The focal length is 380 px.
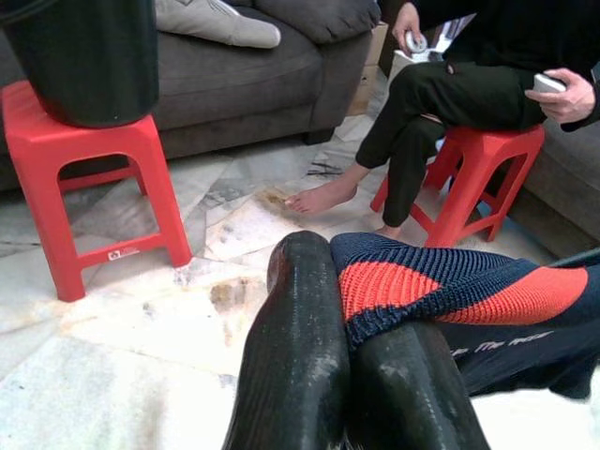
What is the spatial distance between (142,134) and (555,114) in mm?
854

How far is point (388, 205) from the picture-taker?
1082mm

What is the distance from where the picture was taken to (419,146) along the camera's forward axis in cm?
93.3

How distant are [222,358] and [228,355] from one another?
1.4 cm

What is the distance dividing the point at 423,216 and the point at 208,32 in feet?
2.789

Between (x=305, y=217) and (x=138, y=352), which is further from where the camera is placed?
(x=305, y=217)

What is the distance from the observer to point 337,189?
3.679 feet

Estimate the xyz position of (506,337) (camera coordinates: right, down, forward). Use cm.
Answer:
(5.3, 2.9, 9.9)

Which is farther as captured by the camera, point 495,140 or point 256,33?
point 256,33

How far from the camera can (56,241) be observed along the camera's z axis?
820 mm

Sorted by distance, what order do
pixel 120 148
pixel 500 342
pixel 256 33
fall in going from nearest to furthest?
pixel 500 342 < pixel 120 148 < pixel 256 33

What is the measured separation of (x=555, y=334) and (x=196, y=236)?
1088 millimetres

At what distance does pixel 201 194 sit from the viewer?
126.0 centimetres

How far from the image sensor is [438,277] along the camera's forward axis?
0.069 meters

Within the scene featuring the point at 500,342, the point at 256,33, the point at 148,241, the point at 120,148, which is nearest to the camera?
the point at 500,342

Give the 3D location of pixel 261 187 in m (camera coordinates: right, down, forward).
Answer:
(-0.146, -0.141, 1.338)

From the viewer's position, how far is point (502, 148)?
968mm

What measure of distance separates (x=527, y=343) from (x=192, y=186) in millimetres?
1261

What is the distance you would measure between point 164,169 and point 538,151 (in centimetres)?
106.9

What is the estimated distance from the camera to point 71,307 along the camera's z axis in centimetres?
91.0

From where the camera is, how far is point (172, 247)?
0.991m

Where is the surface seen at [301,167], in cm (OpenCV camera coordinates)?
(-0.4, -22.9, 145.8)
